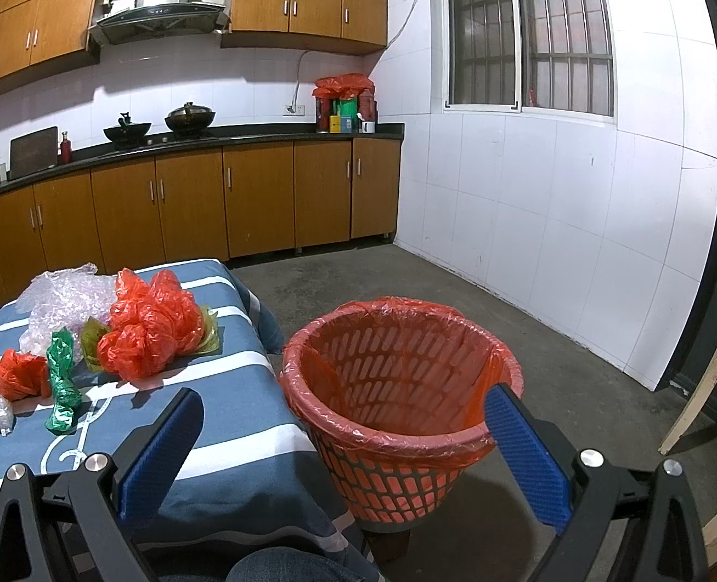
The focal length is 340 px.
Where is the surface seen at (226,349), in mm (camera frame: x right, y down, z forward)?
(-163, 72, 392)

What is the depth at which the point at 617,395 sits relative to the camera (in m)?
0.97

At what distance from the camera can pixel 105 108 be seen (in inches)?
60.07

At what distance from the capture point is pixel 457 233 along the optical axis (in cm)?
186.6

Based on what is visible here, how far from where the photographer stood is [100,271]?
1.51 m

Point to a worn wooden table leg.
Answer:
[715, 372]

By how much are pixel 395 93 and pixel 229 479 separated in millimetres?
2389

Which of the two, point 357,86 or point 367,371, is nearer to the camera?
point 367,371

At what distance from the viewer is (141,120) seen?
1703mm

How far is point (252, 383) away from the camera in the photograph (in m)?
0.34

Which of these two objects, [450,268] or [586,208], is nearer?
[586,208]

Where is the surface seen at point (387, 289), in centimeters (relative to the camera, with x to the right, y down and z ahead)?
(14.8, -1.0, 176.1)

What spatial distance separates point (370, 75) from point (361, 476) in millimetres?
2643

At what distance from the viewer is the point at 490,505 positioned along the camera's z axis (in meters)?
0.65

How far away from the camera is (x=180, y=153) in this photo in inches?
59.57

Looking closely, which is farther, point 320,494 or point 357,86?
point 357,86

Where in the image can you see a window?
(526, 29)

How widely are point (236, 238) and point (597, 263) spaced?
6.056 ft

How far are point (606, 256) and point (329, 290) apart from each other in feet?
4.31
